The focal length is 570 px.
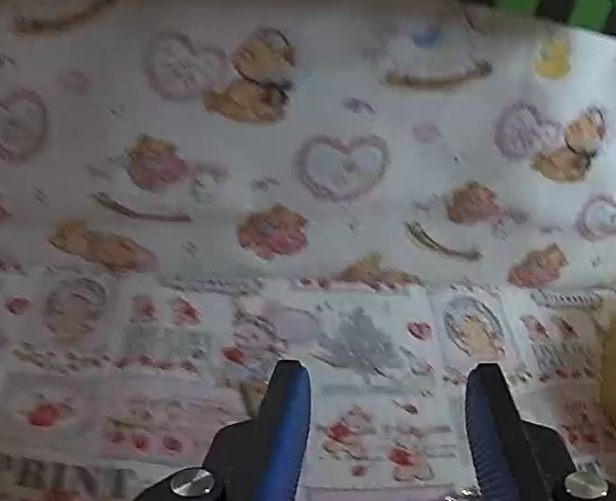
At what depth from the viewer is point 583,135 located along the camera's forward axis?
21.0cm

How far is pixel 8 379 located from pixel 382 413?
0.145 metres

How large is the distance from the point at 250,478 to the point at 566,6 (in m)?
0.158

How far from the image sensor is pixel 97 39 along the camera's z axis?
17.1 cm

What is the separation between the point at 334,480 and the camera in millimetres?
184

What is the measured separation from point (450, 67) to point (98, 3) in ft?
0.406

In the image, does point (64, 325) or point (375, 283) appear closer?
point (64, 325)

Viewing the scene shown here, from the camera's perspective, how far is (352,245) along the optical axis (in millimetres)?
246

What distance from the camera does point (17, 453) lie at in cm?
16.8

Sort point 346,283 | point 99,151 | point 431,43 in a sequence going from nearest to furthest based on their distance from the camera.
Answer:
point 431,43 < point 99,151 < point 346,283

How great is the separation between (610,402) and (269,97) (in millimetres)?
189

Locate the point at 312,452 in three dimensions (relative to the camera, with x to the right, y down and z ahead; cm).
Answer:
(0.0, 7.2, 19.2)

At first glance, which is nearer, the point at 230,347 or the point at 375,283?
the point at 230,347

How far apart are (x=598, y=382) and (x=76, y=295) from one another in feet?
0.771

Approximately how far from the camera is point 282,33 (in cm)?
17.6

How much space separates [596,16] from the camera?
6.00 inches

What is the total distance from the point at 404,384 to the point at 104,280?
0.134 meters

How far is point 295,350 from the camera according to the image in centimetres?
22.5

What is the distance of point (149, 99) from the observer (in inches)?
7.42

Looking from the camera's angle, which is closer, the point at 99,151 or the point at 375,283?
the point at 99,151

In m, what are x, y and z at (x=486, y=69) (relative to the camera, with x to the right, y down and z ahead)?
(0.063, -0.065, 0.188)

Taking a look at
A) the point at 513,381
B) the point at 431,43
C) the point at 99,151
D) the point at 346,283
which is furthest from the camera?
the point at 346,283

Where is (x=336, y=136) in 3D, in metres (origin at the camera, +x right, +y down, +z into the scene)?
(0.010, -0.042, 0.206)
